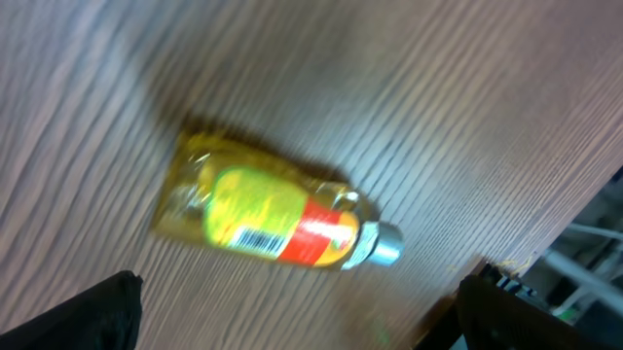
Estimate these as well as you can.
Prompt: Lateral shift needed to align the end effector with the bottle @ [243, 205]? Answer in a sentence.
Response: Compared with the fingertips, the bottle sits off to the side by 1.4 in left.

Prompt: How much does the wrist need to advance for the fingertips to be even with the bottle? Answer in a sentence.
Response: The approach depth from the fingertips to the bottle is about 2.9 in.

